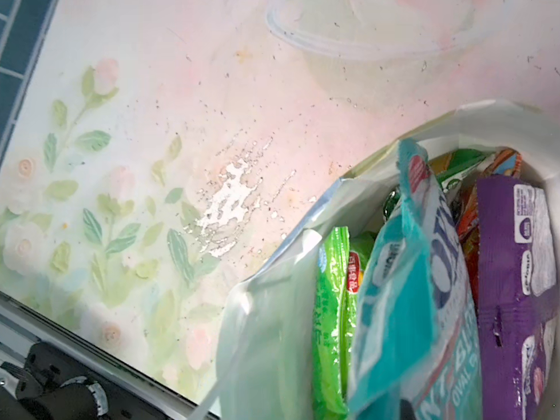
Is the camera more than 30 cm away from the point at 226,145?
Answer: yep
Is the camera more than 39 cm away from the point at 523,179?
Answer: nope
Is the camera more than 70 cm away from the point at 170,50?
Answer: nope
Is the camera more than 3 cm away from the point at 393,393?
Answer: yep
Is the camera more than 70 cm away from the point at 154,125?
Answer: nope
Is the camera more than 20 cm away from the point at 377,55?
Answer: yep
